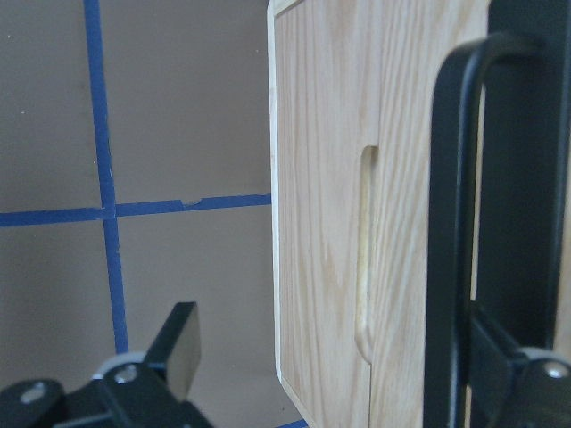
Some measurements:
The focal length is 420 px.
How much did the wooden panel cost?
Can't tell from the photo
Now determine: pixel 225,139 or pixel 441,333, which is farther from the camera?
pixel 225,139
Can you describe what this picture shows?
A close view of a pale wooden panel with a slot in it and a black handle-like bar beside it, above a grey surface marked with blue lines, with dark gripper parts at the bottom edge.
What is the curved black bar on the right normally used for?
Gripping to pull or open something
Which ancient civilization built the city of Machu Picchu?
The Inca built Machu Picchu in the 15th century.
